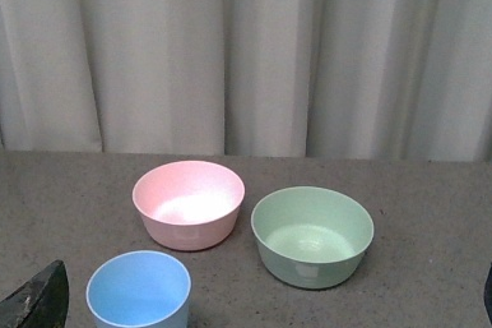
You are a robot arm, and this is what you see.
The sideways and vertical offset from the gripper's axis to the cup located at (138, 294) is 8.0 cm to the left and 23.2 cm down.
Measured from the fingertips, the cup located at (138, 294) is 33.5 cm away.
